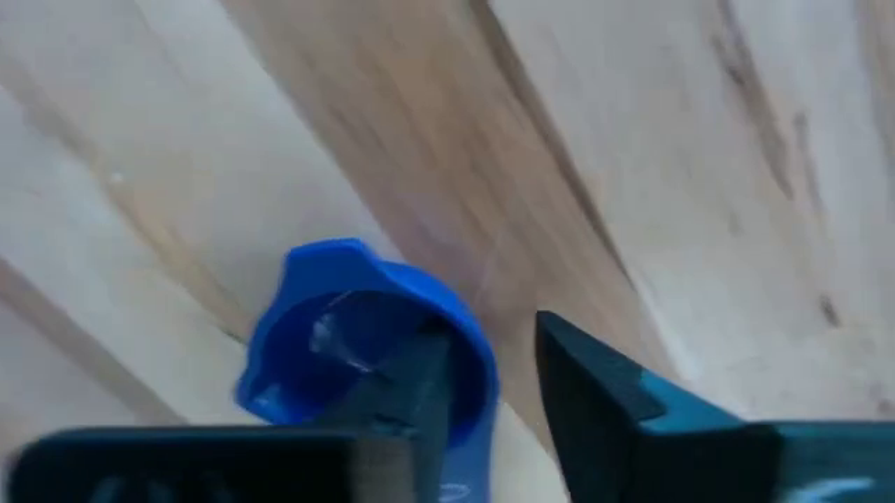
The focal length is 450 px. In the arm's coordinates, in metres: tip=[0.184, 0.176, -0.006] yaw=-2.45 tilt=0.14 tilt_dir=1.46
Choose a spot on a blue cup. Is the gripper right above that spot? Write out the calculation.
Blue cup: at (350, 329)
Going straight down, the gripper lands at: (499, 329)
Offset right in the image ≈ -0.034 m
Offset up in the image ≈ 0.002 m
Image right, in the arm's axes = (cos(yaw), sin(yaw)) = (cos(-2.45), sin(-2.45)) = (-0.770, -0.638)
Image up, in the arm's axes = (-sin(yaw), cos(yaw)) = (0.638, -0.770)
Move = offset right × image right + offset up × image up = -0.034 × (-0.770, -0.638) + 0.002 × (0.638, -0.770) = (0.027, 0.020) m
Target = tip + move = (0.184, 0.176) + (0.027, 0.020) = (0.211, 0.196) m
Length of the move = √(0.027² + 0.020²) = 0.034 m
Lined up (within 0.02 m)? 0.034 ≥ 0.02, so no
